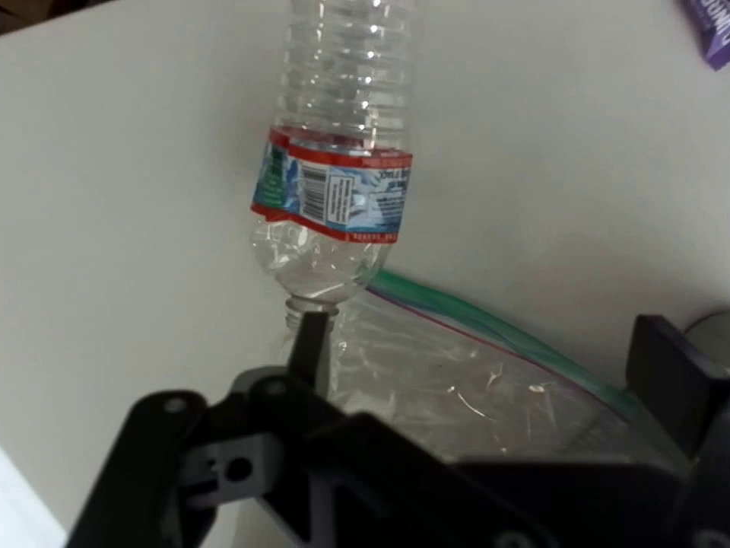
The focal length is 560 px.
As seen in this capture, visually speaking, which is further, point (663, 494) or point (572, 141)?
point (572, 141)

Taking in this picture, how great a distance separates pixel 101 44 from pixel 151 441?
248mm

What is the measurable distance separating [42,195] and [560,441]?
319mm

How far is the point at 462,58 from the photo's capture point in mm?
289

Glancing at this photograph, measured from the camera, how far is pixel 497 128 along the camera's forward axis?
0.987 ft

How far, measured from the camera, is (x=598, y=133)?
30.6 cm

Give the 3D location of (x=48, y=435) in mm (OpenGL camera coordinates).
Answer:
(-189, -96, -335)

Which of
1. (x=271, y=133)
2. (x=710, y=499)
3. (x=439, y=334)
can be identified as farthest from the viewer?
(x=439, y=334)

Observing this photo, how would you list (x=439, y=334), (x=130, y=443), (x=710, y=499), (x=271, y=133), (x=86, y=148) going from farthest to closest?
(x=439, y=334) > (x=86, y=148) > (x=271, y=133) > (x=130, y=443) > (x=710, y=499)

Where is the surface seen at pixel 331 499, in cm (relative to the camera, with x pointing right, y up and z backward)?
(-0.6, -3.9, -9.7)

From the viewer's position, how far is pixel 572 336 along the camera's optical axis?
34.1 centimetres

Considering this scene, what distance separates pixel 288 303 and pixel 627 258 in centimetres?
20.1

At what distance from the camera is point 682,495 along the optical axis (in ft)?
0.251

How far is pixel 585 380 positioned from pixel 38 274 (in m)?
0.312

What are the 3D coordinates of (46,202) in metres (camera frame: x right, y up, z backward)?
(-0.168, 0.038, -0.297)

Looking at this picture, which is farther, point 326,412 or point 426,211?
point 426,211

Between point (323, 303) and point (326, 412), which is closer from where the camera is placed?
point (326, 412)

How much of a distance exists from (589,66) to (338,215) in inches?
6.27

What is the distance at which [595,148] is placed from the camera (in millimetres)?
308

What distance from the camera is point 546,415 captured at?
32.7 centimetres

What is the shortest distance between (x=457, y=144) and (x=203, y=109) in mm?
135

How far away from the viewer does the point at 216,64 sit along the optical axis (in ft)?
0.931

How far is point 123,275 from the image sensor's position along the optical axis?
0.311 metres
